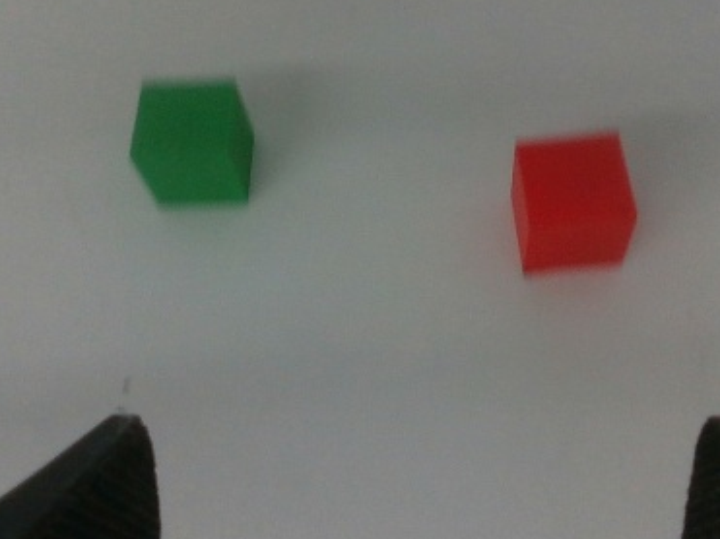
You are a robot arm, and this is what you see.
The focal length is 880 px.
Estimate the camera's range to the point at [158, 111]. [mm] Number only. 444
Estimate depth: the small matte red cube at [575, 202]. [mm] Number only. 405
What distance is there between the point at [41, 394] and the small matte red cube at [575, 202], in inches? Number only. 10.8
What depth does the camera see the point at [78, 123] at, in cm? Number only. 51.2
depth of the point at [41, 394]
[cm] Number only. 43.6
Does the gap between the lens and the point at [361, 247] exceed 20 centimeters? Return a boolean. true
